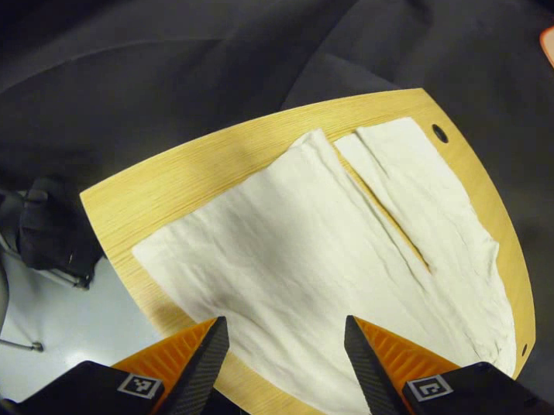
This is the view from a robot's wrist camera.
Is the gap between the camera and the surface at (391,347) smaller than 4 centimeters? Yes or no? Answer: No
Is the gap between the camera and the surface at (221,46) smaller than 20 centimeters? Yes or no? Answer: No
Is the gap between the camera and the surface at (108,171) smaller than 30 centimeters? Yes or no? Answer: No
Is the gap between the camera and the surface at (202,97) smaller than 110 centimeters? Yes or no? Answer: Yes
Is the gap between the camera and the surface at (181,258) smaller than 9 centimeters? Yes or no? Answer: No
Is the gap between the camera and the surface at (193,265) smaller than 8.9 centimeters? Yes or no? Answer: No
